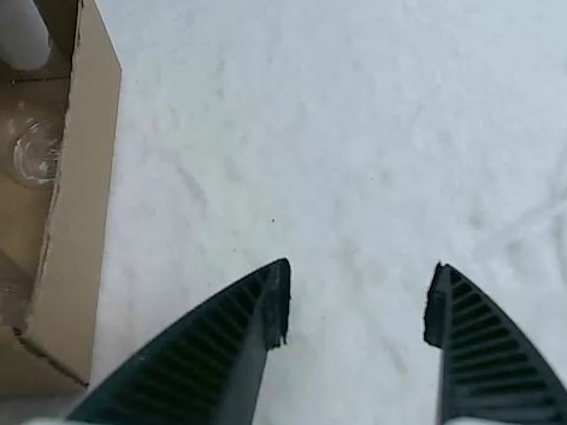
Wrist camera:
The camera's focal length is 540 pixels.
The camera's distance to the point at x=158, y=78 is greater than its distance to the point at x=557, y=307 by 9 centimetres.
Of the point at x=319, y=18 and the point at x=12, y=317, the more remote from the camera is the point at x=319, y=18.
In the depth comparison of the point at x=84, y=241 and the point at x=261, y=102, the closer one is the point at x=84, y=241.
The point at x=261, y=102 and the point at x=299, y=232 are 8 centimetres apart.
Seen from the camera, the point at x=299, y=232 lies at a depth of 23 centimetres.
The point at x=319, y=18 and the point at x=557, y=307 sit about 20 centimetres from each other.
